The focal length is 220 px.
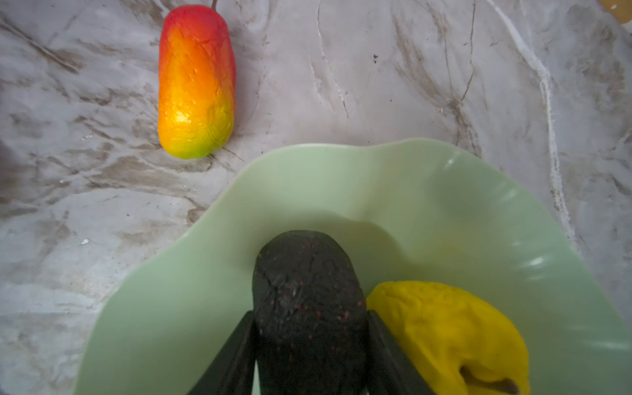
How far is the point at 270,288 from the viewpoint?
82 mm

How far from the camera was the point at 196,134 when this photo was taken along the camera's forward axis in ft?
0.382

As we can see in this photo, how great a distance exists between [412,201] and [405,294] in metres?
0.042

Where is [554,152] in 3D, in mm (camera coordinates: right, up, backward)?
(201, 36, -191)

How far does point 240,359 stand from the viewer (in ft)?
0.228

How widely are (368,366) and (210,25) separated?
0.171 m

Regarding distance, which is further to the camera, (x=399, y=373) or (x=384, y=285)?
(x=384, y=285)

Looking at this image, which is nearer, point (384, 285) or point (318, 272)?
point (318, 272)

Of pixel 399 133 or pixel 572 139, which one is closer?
pixel 399 133

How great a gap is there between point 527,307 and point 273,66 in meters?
0.202

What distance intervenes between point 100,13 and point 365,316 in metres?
0.231

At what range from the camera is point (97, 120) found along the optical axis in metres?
0.134

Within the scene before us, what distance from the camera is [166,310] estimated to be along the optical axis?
84 millimetres

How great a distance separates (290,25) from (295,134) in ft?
0.263

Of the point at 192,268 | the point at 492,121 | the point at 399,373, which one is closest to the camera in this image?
the point at 399,373

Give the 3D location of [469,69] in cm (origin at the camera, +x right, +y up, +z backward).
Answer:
(12.7, 10.0, -18.7)

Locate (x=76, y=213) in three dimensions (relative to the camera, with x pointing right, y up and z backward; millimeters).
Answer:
(-140, -9, -126)

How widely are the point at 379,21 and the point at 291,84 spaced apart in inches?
3.58

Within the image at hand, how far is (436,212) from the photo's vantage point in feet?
0.381

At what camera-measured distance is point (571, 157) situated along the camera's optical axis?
19.3 cm

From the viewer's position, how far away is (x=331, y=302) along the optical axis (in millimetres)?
79

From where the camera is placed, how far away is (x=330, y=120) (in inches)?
6.31

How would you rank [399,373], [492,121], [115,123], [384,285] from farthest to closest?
[492,121] > [115,123] > [384,285] > [399,373]
